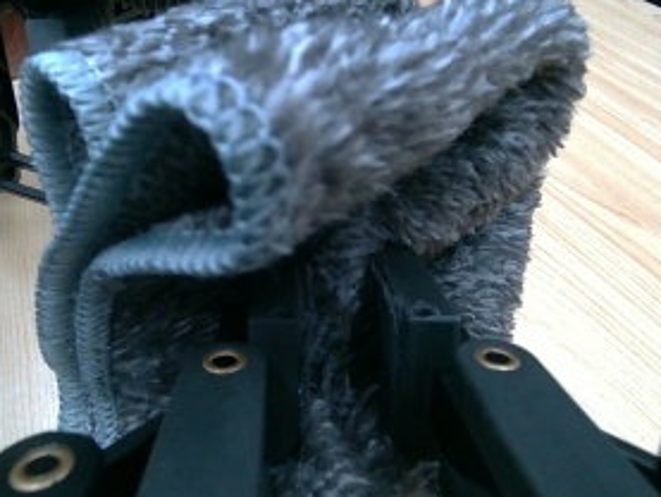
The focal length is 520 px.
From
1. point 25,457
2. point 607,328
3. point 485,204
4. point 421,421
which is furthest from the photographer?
point 607,328

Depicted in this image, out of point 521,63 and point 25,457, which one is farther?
point 521,63

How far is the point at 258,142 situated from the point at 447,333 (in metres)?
0.038

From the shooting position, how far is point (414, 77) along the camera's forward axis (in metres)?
0.071

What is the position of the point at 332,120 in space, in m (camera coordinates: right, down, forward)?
(0.000, -0.016, 0.066)

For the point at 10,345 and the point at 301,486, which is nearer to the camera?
the point at 301,486

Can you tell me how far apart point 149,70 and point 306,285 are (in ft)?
0.141

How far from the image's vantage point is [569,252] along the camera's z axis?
0.278 m

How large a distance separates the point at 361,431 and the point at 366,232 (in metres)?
0.034

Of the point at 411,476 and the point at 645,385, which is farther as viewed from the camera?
the point at 645,385

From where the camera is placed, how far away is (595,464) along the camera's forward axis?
2.13 inches

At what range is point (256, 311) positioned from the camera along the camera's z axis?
0.249 feet

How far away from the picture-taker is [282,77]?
0.064 meters

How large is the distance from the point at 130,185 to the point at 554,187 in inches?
11.44

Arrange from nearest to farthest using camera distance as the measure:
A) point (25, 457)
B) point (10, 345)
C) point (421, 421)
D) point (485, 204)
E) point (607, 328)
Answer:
point (25, 457) < point (421, 421) < point (485, 204) < point (10, 345) < point (607, 328)

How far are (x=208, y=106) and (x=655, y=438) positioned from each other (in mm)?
226

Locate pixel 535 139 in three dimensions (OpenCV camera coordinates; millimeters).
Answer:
(37, -20, 97)

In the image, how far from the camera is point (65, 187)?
0.075m

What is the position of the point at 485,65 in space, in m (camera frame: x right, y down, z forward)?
(0.023, -0.027, 0.078)

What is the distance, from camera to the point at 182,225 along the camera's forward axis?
7.4cm

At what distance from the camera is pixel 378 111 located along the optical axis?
6.9 centimetres

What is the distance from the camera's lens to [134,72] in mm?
66

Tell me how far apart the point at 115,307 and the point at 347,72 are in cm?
5.0
